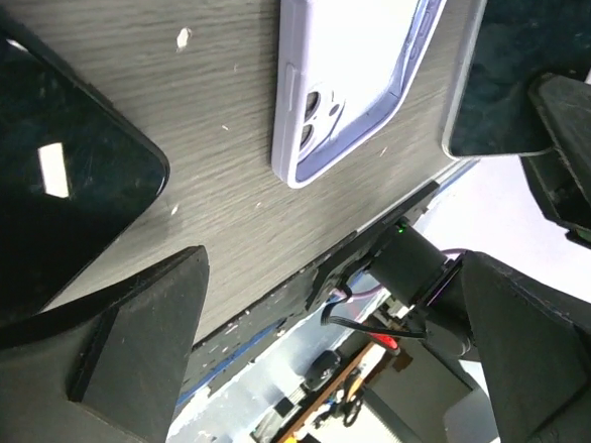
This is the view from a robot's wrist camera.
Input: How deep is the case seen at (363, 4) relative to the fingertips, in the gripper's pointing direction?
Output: 5.8 cm ahead.
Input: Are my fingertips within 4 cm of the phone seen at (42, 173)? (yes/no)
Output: no
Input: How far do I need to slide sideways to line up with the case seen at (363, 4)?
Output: 1.1 cm right, more or less.
